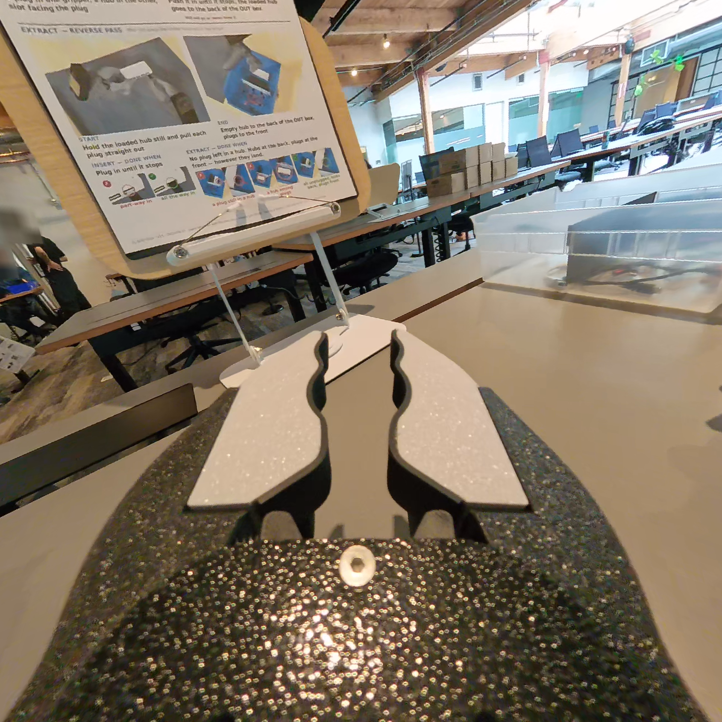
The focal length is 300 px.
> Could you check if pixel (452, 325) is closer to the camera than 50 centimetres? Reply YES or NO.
YES
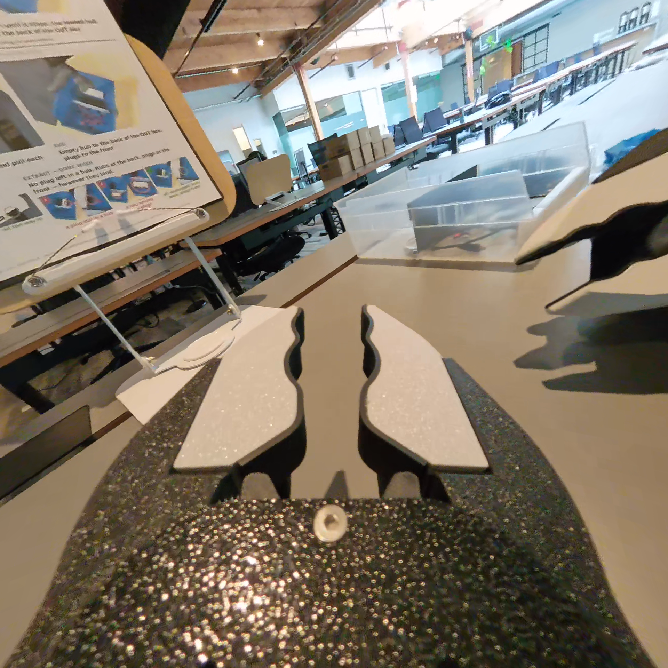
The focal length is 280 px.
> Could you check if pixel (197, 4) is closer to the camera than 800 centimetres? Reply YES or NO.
YES
